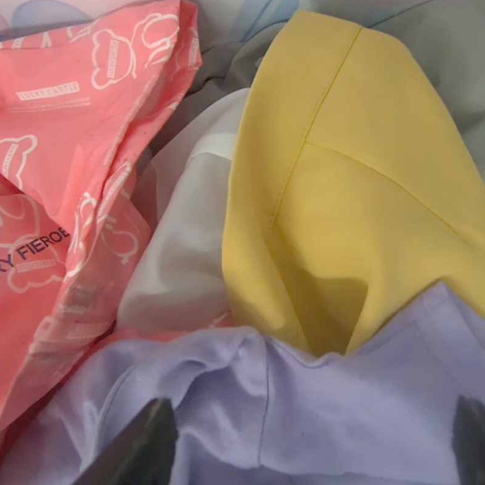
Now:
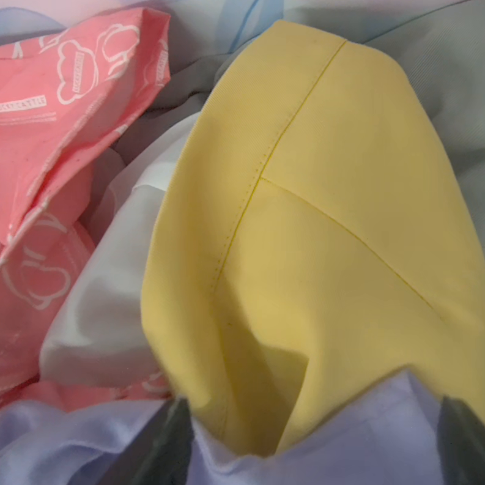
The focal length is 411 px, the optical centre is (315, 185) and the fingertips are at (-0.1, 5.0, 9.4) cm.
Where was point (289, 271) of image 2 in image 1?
[342, 214]
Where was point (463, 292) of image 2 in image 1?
[478, 220]
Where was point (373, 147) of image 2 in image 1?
[397, 112]
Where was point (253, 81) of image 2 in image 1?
[291, 61]
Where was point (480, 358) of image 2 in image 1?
out of view
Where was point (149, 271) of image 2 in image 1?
[228, 221]
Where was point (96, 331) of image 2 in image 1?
[173, 280]
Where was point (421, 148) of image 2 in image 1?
[434, 112]
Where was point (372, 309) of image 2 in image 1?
[413, 236]
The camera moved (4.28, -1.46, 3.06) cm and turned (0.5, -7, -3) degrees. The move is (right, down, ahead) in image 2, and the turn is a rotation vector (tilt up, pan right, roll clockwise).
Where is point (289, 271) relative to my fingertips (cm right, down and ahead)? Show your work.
Match in image 1: (342, 214)
Lens distortion: small
With the camera's turn undone = (342, 214) rotated by (-0.5, 7, 3) degrees = (391, 221)
Parallax in x = 391 − 289 = 102 px
Pixels from centre = 391 − 315 = 76 px
Depth = (focal length × move right − pixels from centre × move ahead) / parallax = (411 × 4.28 − 76 × 3.06) / 102 = (1759.08 − 232.56) / 102 = 1526.52 / 102 = 15.0 cm
Right of the camera ≈ -0.9 cm
Down from the camera ≈ 2.9 cm
From the fingertips = (right, down, depth) − fingertips = (-0.9, 2.9, 15.0) − (-0.1, 5.0, 9.4) = (-0.8, -2.1, 5.6) cm
Between the fingers? no
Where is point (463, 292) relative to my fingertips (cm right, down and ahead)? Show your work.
Match in image 1: (478, 220)
Lens distortion: small
With the camera's turn undone = (478, 220) rotated by (-0.5, 7, 3) degrees = (537, 236)
Parallax in x = 537 − 463 = 74 px
Pixels from centre = 537 − 315 = 222 px
Depth = (focal length × move right − pixels from centre × move ahead) / parallax = (411 × 4.28 − 222 × 3.06) / 74 = (1759.08 − 679.32) / 74 = 1079.76 / 74 = 14.6 cm
Right of the camera ≈ 5.3 cm
Down from the camera ≈ 3.6 cm
From the fingertips = (right, down, depth) − fingertips = (5.3, 3.6, 14.6) − (-0.1, 5.0, 9.4) = (5.4, -1.4, 5.2) cm
Between the fingers? no
